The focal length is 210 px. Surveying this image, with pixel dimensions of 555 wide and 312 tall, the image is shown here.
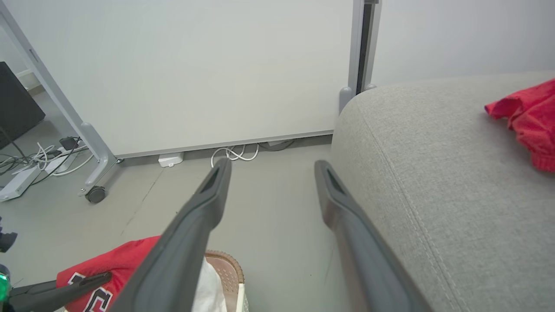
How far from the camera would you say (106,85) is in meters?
0.69

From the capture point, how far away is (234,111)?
29.54 inches

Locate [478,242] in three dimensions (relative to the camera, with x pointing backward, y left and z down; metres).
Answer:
(-0.166, -0.168, 0.072)

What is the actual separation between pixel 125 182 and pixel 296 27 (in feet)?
2.82

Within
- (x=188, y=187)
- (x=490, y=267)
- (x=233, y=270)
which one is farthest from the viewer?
(x=188, y=187)

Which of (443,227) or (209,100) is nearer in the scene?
(443,227)

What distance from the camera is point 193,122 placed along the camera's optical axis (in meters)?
0.78

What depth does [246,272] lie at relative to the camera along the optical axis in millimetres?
513

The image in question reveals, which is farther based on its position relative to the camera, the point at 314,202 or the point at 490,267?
the point at 314,202

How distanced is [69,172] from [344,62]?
1.29 metres

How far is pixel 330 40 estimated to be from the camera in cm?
60.9

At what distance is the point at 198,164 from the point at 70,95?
0.49 meters

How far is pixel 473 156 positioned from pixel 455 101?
0.13 m

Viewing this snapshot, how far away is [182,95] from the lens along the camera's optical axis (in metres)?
0.71

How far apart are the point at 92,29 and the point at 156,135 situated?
37.6 cm

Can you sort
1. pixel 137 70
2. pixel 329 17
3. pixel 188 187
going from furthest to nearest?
pixel 188 187, pixel 137 70, pixel 329 17

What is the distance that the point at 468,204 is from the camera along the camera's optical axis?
0.622 feet

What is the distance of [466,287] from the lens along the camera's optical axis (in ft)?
0.50

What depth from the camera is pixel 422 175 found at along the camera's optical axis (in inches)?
9.14

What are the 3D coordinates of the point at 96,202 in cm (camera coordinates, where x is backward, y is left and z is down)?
(-77.4, 67.3, 17.8)

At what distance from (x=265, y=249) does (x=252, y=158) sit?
0.39 meters

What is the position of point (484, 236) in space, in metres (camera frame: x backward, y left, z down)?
(-0.166, -0.175, 0.068)

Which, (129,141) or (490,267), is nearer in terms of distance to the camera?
(490,267)
